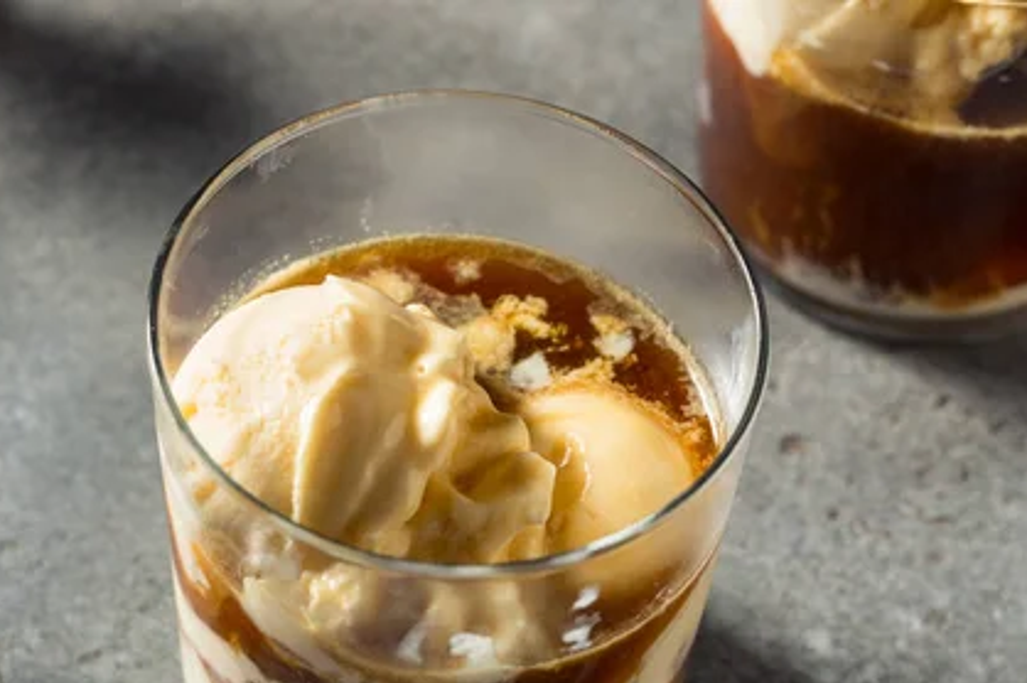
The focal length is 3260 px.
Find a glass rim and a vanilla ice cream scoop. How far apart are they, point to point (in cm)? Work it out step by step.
Glass rim: pixel (536, 109), depth ≈ 48.7 cm
Vanilla ice cream scoop: pixel (364, 426), depth ≈ 44.3 cm
Gap across the image ≈ 5.4 cm
Depth gap = 48.7 - 44.3 = 4.4 cm
Straight-line distance = √(gap across the image² + depth gap²) = √(5.4² + 4.4²) = 7.0 cm
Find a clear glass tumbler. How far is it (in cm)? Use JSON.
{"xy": [578, 615], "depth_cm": 44.0}
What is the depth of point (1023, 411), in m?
0.562
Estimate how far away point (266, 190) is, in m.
0.484
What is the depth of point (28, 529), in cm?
53.6
